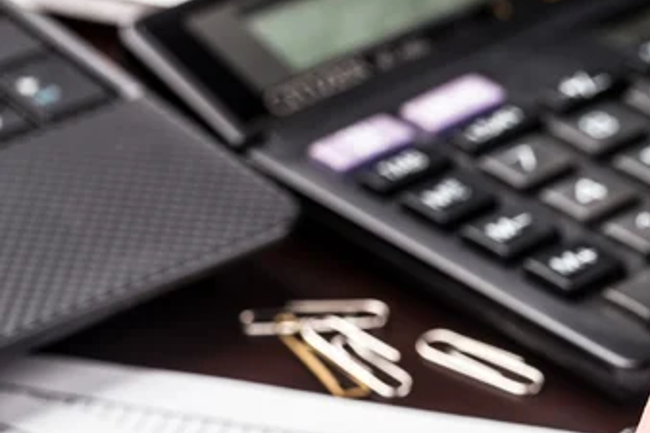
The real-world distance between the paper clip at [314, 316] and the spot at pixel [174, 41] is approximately 0.07 m.
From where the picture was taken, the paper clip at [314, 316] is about 0.52 m away.
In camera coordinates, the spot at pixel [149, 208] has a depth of 0.51 m.
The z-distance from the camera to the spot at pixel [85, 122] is 0.53 m.
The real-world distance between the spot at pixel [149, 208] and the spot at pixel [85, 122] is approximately 0.03 m.
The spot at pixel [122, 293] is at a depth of 0.49 m.
